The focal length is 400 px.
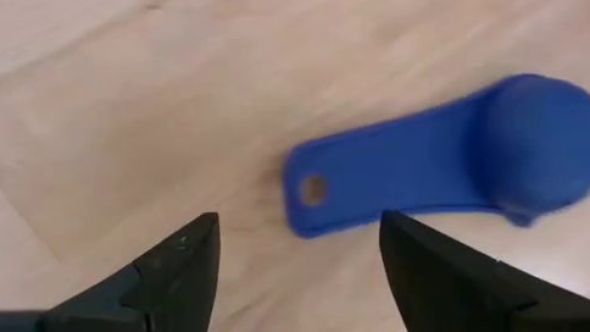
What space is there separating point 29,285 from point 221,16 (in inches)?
3.64

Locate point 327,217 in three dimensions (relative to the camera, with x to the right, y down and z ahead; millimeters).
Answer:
(10, 16, 126)

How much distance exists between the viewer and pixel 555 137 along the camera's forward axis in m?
0.133

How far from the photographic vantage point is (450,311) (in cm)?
7.4

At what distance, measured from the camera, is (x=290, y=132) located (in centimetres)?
12.5

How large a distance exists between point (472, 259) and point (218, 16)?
90 mm

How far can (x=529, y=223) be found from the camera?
16.3 cm

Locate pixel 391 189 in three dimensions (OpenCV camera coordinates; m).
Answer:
(0.031, 0.008, 0.132)

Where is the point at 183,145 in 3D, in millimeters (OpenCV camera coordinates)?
(-33, -6, 113)

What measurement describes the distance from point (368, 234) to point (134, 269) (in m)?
0.088

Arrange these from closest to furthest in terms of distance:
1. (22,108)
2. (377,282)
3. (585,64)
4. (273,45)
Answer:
(22,108) < (273,45) < (377,282) < (585,64)

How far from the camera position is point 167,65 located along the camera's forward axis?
0.358 ft

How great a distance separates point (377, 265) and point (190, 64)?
0.303 feet

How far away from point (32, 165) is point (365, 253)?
0.107 metres

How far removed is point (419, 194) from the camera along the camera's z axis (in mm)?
136

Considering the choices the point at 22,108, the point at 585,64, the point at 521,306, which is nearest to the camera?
the point at 521,306

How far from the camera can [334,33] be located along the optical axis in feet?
0.415

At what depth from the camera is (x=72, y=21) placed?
9.9 cm

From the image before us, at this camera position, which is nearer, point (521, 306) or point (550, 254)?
point (521, 306)

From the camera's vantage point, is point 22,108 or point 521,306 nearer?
point 521,306

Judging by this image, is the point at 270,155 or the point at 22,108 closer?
the point at 22,108

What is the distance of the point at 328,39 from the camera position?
12.6 centimetres
